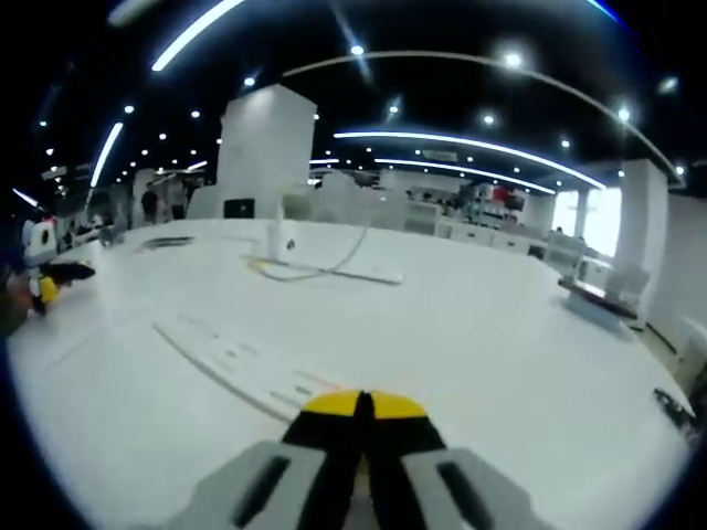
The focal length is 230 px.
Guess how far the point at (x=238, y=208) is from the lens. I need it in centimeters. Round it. Estimated at 236 centimeters.
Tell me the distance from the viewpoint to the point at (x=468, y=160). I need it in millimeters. Roughly 4538 millimeters from the viewpoint.
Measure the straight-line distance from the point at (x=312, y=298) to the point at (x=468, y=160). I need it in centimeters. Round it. Straight line: 579 centimeters.
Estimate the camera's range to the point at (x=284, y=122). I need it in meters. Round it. It's about 2.73 meters away.
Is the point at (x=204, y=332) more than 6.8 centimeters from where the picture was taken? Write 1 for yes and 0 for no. 1
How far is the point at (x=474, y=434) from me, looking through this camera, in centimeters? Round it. Its depth is about 10 centimeters.
